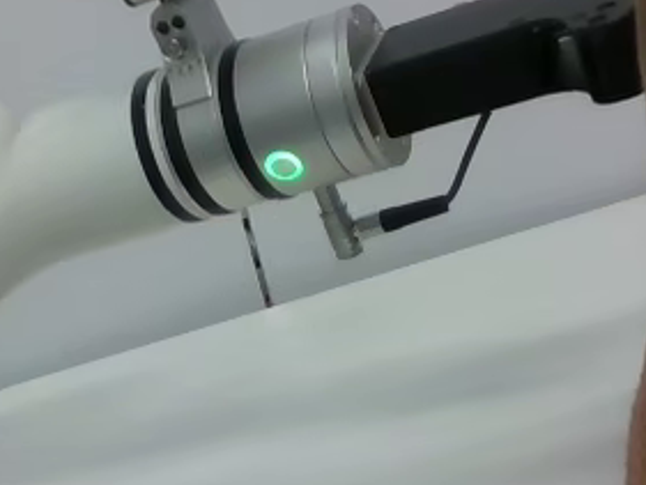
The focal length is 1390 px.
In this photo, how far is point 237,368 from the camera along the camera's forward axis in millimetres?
740

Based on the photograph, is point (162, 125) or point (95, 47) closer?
point (162, 125)

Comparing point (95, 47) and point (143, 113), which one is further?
point (95, 47)

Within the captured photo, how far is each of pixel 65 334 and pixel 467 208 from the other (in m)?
0.257

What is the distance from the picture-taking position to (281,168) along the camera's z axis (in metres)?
0.533

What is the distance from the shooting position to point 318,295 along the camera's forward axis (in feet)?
2.730

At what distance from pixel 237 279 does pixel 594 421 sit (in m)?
0.320

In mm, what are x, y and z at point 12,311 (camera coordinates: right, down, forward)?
(-185, 41, 824)

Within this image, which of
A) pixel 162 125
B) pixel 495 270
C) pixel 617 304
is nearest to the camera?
pixel 162 125

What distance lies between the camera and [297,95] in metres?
0.519

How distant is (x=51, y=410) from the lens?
758mm

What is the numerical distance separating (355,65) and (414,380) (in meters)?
0.199

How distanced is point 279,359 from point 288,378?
32 millimetres

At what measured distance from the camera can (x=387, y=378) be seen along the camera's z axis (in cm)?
67.2

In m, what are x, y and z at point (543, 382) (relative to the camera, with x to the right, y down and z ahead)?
(0.097, 0.062, 0.619)

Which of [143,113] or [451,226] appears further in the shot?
[451,226]

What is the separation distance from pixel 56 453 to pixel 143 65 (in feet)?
0.810

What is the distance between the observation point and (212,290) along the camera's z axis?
840 mm

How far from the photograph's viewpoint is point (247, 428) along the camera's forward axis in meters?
0.657

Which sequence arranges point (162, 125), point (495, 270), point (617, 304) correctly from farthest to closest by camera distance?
point (495, 270) → point (617, 304) → point (162, 125)

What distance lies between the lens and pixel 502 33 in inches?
19.62

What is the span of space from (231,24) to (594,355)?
1.024 feet

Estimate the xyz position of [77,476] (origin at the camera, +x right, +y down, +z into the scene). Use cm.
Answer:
(-11.7, 11.2, 65.6)
